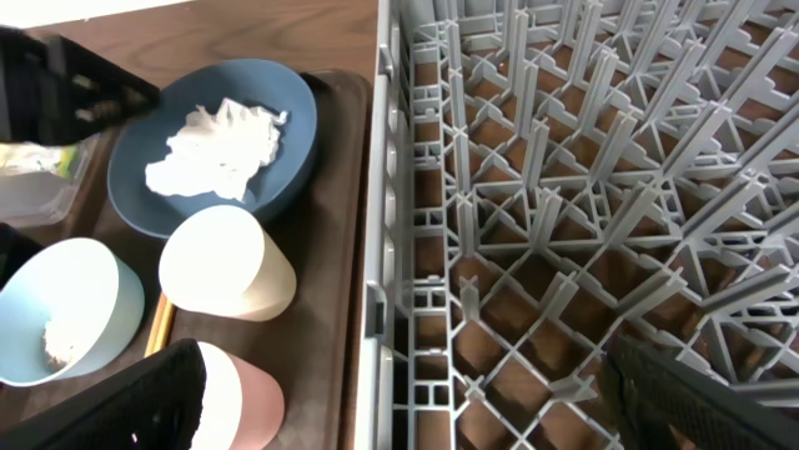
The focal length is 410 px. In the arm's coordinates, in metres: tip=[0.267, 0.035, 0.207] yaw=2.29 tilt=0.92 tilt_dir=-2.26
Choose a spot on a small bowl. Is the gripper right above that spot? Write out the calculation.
Small bowl: at (73, 280)
Going straight down, the gripper lands at: (456, 411)
Gap right in the image: about -0.336 m
Gap up in the image: about 0.104 m
Image right, in the arm's axes = (cos(yaw), sin(yaw)) = (cos(2.29), sin(2.29)) = (-0.659, 0.752)
Image up, in the arm's axes = (-sin(yaw), cos(yaw)) = (-0.752, -0.659)
Move = gap right * image right + gap up * image up = -0.336 * (-0.659, 0.752) + 0.104 * (-0.752, -0.659) = (0.143, -0.321) m
New position = tip + move = (0.267, 0.035) + (0.143, -0.321) = (0.410, -0.286) m
Length of the move = sqrt(0.143^2 + (-0.321)^2) = 0.351 m
Lined up (within 0.02 m)? 0.351 >= 0.02, so no
